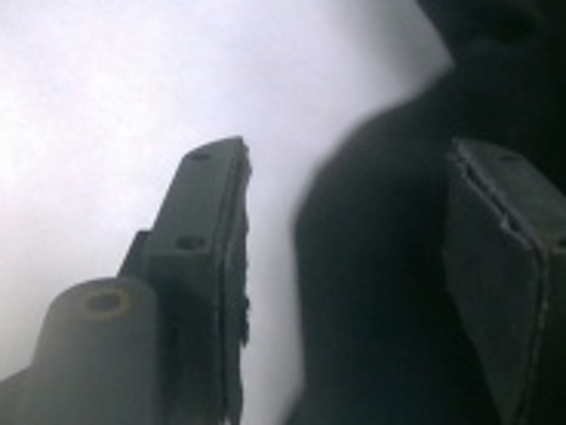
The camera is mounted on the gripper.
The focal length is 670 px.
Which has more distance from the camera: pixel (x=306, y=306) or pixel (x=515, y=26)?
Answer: I think pixel (x=515, y=26).
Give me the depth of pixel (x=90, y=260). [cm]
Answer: Maybe 13.9 cm.
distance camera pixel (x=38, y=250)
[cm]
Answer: It's roughly 14.0 cm from the lens.
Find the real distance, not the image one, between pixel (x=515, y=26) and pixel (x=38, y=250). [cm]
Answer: About 11.8 cm.
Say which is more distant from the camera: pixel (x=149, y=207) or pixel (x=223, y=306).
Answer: That would be pixel (x=149, y=207).
